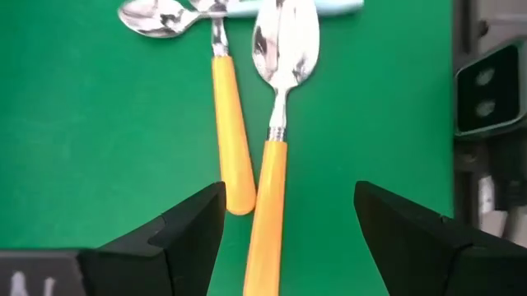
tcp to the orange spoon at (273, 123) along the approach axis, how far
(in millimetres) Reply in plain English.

About 61 millimetres, forward only.

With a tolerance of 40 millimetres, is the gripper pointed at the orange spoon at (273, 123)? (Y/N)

Y.

